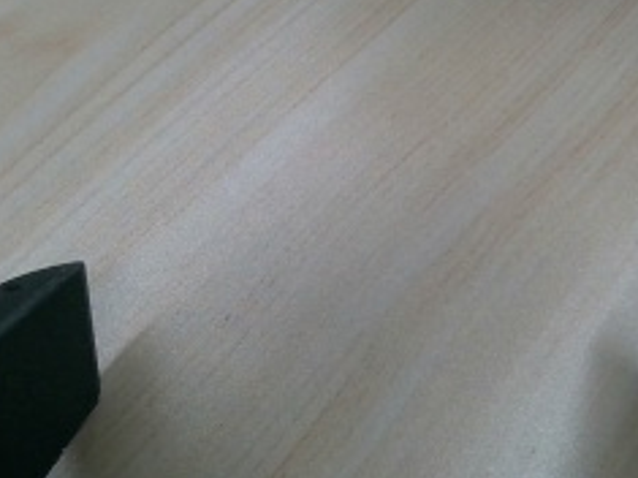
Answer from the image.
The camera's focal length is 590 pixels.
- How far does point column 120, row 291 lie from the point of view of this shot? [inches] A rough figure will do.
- 4in
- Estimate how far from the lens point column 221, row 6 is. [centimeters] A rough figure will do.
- 14cm
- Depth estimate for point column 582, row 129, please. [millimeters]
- 122mm
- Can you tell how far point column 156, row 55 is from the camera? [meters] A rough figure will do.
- 0.13m
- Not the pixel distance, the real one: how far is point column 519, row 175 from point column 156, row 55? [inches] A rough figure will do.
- 3in
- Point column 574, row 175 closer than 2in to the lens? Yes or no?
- no
